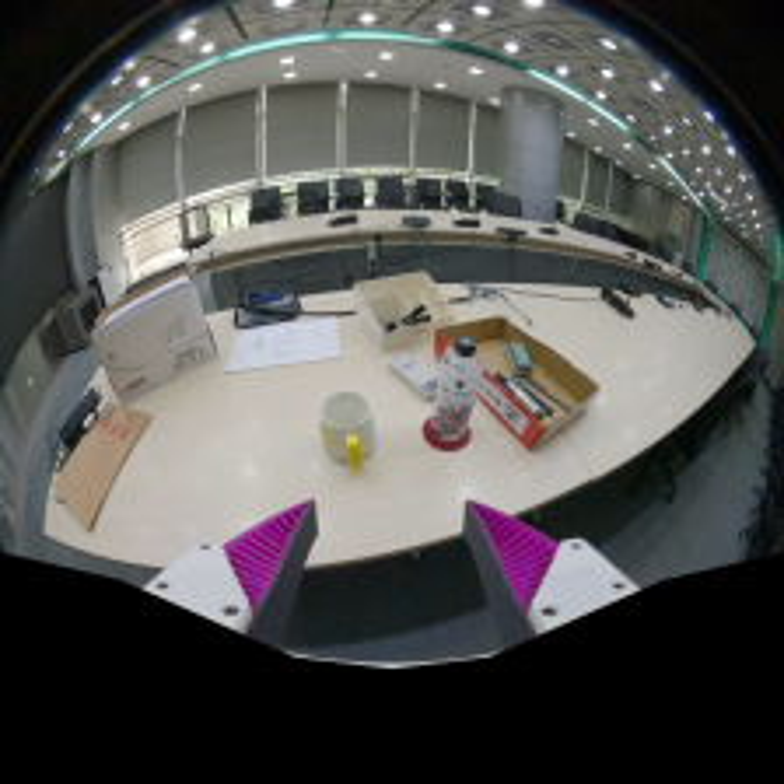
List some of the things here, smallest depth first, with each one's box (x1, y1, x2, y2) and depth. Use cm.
1. plastic bottle: [430, 336, 483, 441], 43.6 cm
2. white and yellow mug: [318, 392, 374, 472], 53.6 cm
3. cardboard box: [91, 273, 217, 402], 56.5 cm
4. white power strip: [388, 354, 438, 399], 62.1 cm
5. cardboard box: [434, 318, 598, 448], 63.2 cm
6. white paper sheet: [224, 318, 343, 371], 74.7 cm
7. white box: [354, 273, 455, 354], 76.8 cm
8. black office chair: [574, 214, 602, 238], 293.2 cm
9. black office chair: [486, 192, 522, 217], 307.4 cm
10. black office chair: [248, 186, 284, 224], 368.0 cm
11. black office chair: [178, 206, 214, 252], 376.3 cm
12. black office chair: [336, 178, 364, 210], 434.9 cm
13. black office chair: [374, 178, 406, 210], 441.1 cm
14. black office chair: [416, 178, 441, 210], 484.5 cm
15. black office chair: [444, 178, 469, 210], 514.7 cm
16. black office chair: [476, 182, 497, 210], 528.4 cm

